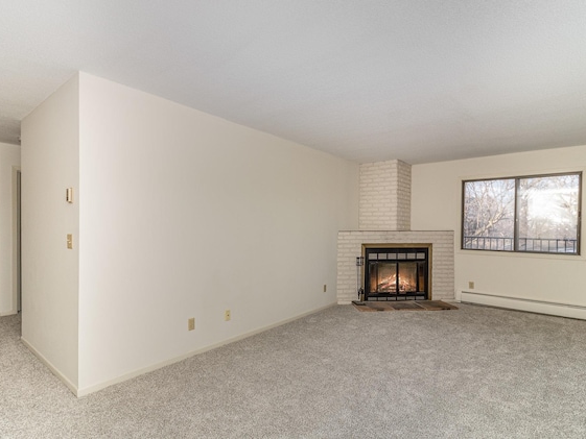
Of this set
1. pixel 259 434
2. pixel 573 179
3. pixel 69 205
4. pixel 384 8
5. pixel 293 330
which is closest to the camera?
pixel 384 8

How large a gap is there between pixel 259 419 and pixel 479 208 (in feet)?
16.6

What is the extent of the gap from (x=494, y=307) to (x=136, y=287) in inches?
206

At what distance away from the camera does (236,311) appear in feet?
12.1

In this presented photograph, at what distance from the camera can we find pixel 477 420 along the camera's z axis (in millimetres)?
2279

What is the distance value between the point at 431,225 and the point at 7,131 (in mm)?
6274

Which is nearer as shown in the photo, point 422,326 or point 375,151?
point 422,326

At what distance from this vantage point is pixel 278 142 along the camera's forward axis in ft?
14.1

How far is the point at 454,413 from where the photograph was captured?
2.36 meters

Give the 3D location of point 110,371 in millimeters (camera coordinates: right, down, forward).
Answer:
(-1442, 1201, 2615)

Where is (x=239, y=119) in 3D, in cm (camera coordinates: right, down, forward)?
(-56, -105, 355)

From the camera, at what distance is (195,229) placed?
3265mm

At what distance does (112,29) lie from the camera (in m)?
1.87

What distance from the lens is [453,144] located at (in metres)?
4.67

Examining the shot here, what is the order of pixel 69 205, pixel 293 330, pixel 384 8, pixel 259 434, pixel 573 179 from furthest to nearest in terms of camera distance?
pixel 573 179 → pixel 293 330 → pixel 69 205 → pixel 259 434 → pixel 384 8

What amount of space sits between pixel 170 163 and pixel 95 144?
2.14ft

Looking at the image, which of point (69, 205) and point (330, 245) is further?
point (330, 245)

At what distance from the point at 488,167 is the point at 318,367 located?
4.42m

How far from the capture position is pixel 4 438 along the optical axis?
1931 millimetres

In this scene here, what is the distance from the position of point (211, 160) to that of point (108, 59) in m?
1.33

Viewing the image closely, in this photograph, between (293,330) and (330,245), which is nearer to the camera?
(293,330)

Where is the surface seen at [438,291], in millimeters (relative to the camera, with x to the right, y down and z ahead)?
(2420, 1205, 5789)

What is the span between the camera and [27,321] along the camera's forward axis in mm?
3286
